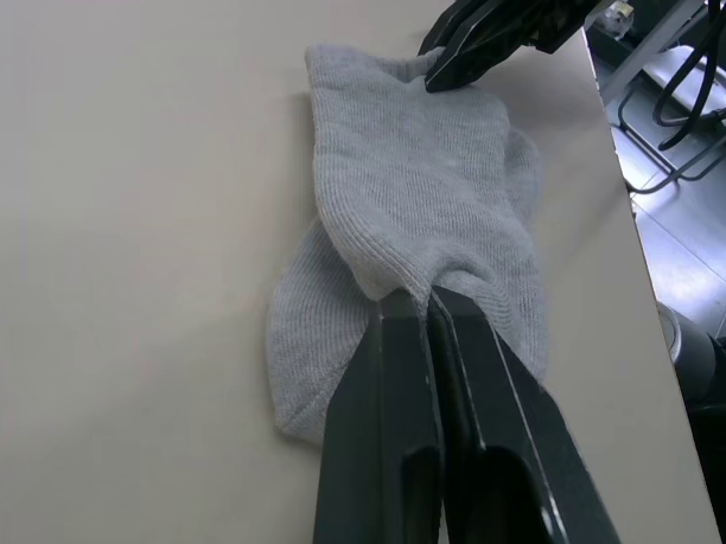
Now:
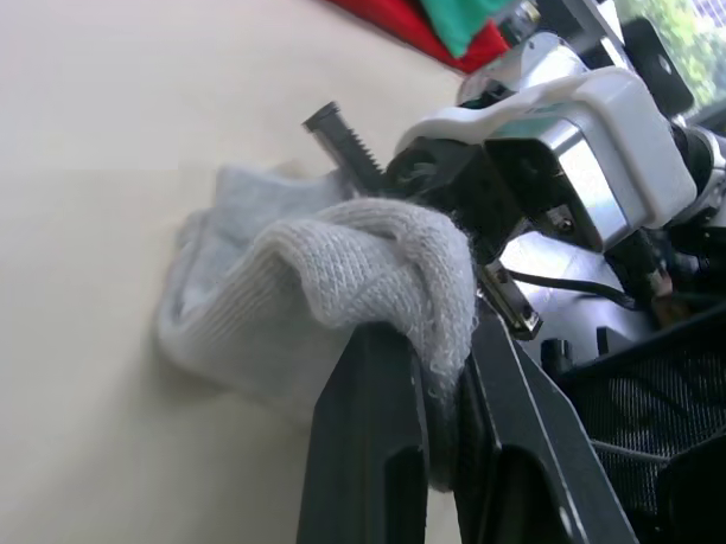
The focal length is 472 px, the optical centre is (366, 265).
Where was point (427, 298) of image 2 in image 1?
moved
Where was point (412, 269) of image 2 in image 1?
moved
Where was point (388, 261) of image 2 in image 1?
moved
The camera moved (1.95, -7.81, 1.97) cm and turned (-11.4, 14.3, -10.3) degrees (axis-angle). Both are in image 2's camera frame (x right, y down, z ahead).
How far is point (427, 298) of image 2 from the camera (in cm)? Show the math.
Match in image 1: it moved, so can't triangulate
Estimated depth ≈ 7.3 cm
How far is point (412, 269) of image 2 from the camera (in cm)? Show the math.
Match in image 1: it moved, so can't triangulate
Estimated depth ≈ 7.5 cm
